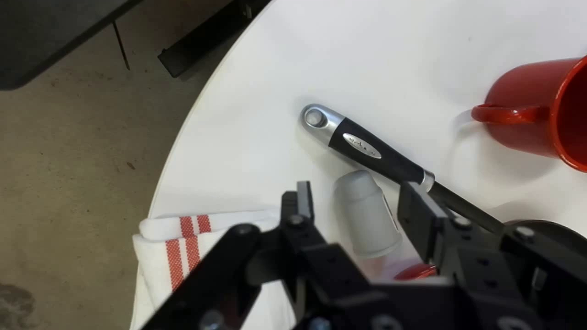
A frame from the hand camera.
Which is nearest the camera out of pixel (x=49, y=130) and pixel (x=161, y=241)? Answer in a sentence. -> The nearer one is pixel (x=161, y=241).
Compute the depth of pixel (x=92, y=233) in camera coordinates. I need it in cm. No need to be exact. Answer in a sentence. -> I'd say 109 cm.
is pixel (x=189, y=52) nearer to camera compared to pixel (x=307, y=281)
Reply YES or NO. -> NO
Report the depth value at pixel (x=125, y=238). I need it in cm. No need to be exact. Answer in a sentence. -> It's roughly 110 cm from the lens.
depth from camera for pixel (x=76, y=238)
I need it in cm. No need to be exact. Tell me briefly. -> 108 cm, roughly.
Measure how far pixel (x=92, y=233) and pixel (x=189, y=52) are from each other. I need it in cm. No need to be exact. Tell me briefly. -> Around 66 cm, point to point.
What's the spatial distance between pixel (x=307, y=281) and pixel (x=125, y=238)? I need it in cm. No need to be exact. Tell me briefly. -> Best guess: 117 cm.
